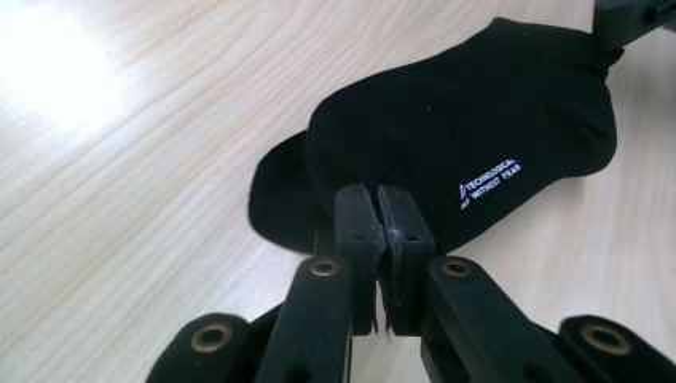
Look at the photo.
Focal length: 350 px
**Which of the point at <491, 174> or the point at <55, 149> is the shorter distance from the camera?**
the point at <491, 174>

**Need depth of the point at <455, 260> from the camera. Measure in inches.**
~2.9 in

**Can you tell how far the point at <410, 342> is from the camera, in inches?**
~6.1 in

